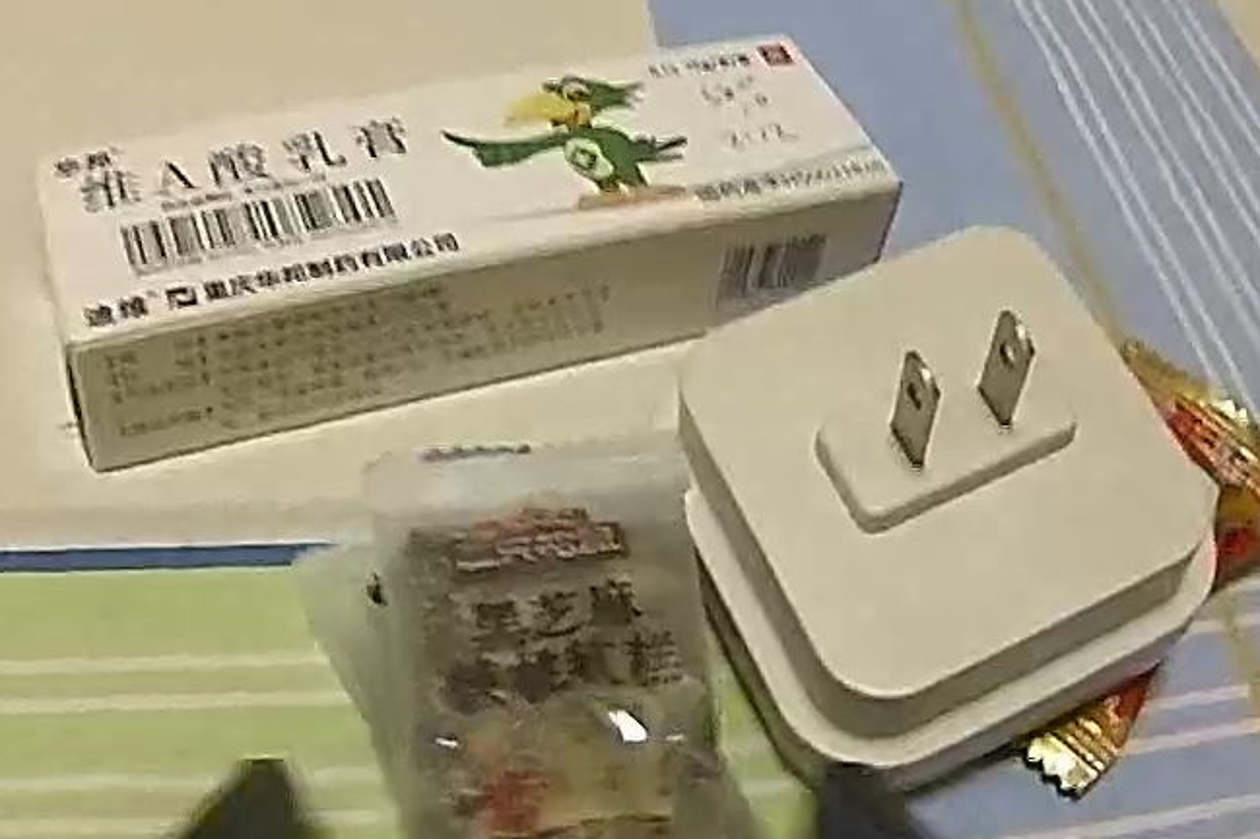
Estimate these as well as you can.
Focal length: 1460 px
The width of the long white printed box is 1.8 in.
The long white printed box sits 7.4 in from the camera.
